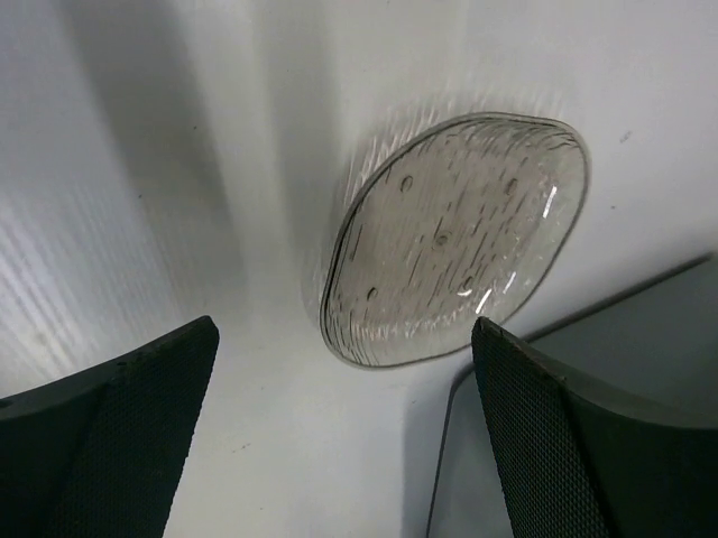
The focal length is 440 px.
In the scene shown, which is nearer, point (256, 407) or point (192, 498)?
point (256, 407)

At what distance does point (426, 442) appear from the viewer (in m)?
0.373

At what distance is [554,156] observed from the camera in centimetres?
21.8

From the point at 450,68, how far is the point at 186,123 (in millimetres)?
96

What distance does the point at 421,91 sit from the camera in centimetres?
16.4

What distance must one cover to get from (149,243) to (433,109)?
0.384ft

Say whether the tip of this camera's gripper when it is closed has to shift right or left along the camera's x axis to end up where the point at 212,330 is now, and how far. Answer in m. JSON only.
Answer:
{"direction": "left", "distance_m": 0.042}

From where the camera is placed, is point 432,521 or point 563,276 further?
point 432,521

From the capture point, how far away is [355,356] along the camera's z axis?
0.250 meters

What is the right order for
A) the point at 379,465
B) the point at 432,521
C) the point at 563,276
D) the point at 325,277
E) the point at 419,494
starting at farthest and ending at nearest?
the point at 432,521 → the point at 419,494 → the point at 379,465 → the point at 563,276 → the point at 325,277

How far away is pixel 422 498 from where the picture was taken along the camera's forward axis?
0.463 meters

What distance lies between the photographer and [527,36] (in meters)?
0.169

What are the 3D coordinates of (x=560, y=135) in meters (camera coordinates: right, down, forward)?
(0.097, -0.066, 0.210)

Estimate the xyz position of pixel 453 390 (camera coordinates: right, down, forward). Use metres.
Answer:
(0.072, 0.089, 0.332)

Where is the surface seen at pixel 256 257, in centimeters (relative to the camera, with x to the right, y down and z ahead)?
(-4.1, -0.6, 17.8)

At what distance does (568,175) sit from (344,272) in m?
0.131

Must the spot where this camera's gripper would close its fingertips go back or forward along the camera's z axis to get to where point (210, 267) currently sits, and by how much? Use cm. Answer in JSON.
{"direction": "forward", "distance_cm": 2.2}

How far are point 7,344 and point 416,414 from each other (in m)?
0.257

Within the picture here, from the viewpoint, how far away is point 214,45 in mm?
126

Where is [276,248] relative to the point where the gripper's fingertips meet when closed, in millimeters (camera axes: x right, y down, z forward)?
(-27, -27, 30)

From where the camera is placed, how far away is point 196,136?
0.139 m

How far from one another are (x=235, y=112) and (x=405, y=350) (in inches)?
6.90

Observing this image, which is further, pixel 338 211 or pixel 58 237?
pixel 338 211

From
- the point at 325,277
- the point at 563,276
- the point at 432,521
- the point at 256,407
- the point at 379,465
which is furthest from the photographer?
the point at 432,521

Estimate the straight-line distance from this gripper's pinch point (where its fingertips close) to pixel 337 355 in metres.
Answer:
0.097

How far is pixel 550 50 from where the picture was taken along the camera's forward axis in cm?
17.8

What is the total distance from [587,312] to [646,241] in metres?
0.068
